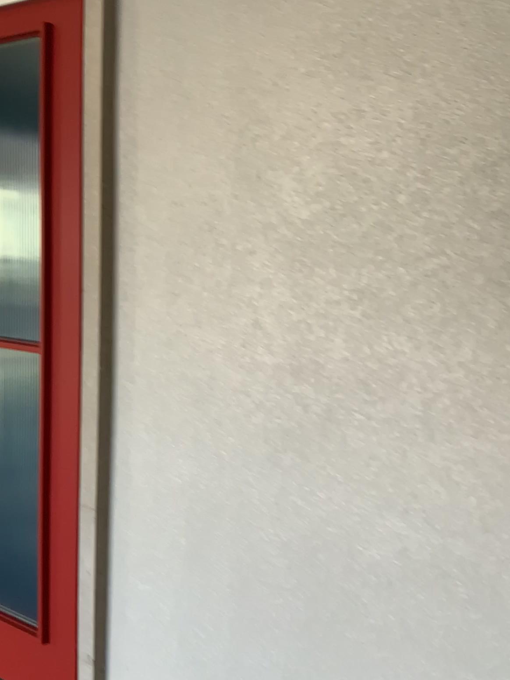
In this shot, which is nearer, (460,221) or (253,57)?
(460,221)

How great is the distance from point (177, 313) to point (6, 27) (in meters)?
1.02

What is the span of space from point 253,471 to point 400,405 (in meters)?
0.40

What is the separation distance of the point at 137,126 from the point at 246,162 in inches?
13.3

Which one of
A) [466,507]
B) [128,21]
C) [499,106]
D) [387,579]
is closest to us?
[499,106]

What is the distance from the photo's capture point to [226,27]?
61.2 inches

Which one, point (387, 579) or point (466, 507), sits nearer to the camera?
point (466, 507)

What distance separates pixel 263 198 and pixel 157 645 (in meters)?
1.17

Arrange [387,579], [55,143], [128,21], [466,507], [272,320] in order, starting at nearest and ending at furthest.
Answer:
[466,507], [387,579], [272,320], [128,21], [55,143]

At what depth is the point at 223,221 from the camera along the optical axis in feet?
5.28

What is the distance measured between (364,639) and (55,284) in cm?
122

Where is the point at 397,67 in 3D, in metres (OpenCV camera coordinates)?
(0.27, -0.52, 1.35)

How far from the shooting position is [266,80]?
4.96ft

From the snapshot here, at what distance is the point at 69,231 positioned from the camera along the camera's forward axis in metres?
1.95

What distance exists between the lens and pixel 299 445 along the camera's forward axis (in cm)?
155

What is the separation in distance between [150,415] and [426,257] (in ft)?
2.66

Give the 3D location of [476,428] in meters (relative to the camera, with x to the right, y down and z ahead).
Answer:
(0.42, 0.17, 1.33)

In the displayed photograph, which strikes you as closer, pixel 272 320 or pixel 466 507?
pixel 466 507

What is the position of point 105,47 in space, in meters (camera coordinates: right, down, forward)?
(-0.37, -0.71, 1.72)

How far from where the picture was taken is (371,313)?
1.43 m

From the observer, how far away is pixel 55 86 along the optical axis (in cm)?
192

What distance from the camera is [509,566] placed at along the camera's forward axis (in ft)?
4.32

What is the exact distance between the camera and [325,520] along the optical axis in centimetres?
153
